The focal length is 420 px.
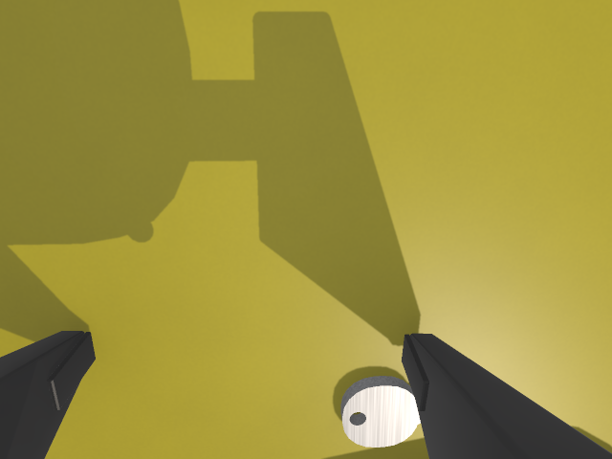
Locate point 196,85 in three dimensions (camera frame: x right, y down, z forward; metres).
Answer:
(-0.020, -0.027, 0.078)

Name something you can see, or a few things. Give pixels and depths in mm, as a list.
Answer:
- key (379,411): 100 mm

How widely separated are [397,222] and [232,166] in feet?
0.12

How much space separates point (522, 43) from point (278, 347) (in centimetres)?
8.0

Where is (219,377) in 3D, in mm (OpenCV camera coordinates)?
(-20, 35, 99)

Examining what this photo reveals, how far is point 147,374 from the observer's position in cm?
9.8

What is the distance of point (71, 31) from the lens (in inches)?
2.91

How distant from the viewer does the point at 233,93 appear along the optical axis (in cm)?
7.9

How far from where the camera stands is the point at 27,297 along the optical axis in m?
0.09

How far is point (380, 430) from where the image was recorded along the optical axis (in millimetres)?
102

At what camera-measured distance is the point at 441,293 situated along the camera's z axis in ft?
0.31

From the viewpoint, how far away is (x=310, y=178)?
0.09m

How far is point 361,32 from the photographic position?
0.08 meters
